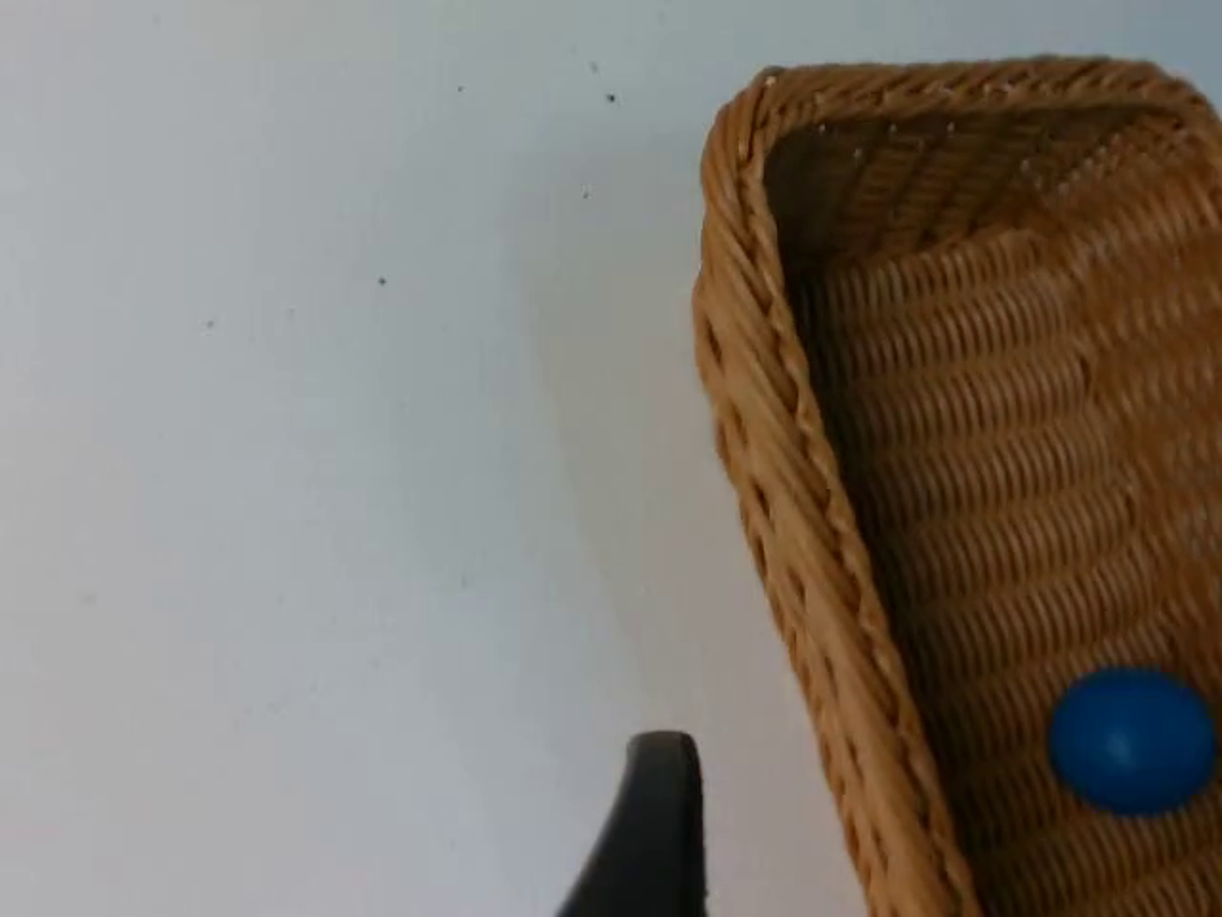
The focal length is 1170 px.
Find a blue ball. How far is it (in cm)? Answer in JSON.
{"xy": [1131, 736], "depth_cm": 33.2}
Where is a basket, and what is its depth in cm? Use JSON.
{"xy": [961, 281], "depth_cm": 38.2}
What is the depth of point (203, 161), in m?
0.299
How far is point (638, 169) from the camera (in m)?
0.352
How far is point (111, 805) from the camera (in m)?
0.259
